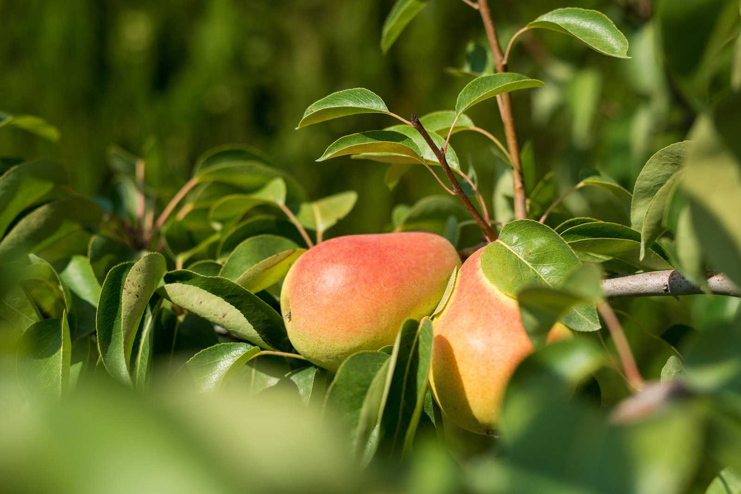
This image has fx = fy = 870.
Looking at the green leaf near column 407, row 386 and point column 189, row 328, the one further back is point column 189, row 328.
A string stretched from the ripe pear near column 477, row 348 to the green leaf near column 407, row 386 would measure 4.2 centimetres.
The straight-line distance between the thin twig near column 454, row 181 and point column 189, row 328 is 18.7 centimetres.
